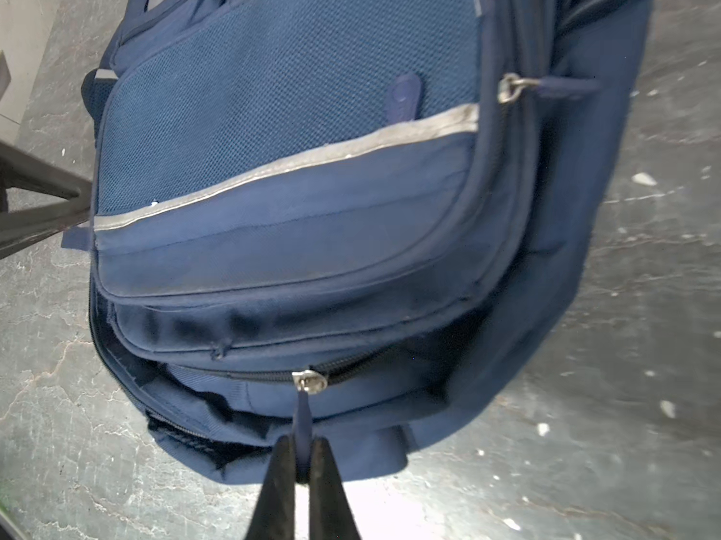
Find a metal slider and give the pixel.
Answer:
(311, 381)

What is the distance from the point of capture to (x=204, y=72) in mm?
159

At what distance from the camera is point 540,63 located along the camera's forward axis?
117 mm

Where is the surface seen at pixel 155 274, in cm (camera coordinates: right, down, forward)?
(-10.2, 0.2, 14.6)

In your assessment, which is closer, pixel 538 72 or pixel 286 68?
pixel 538 72

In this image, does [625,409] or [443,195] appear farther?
[625,409]

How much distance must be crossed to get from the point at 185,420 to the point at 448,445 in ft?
0.48

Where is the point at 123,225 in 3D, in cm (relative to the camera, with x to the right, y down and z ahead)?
(-13.5, -2.4, 16.3)

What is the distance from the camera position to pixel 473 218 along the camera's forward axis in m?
0.11

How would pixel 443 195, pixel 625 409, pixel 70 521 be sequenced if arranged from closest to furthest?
pixel 443 195, pixel 625 409, pixel 70 521

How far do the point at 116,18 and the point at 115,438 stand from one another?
485mm

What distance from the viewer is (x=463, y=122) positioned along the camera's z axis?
0.353ft

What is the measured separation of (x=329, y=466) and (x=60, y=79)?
0.61 metres

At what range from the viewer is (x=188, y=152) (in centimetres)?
15.3

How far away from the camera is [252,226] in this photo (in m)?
0.13

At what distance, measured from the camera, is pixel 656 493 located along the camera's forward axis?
0.566 feet

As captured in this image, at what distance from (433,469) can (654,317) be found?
13.1cm

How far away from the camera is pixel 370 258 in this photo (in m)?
0.11
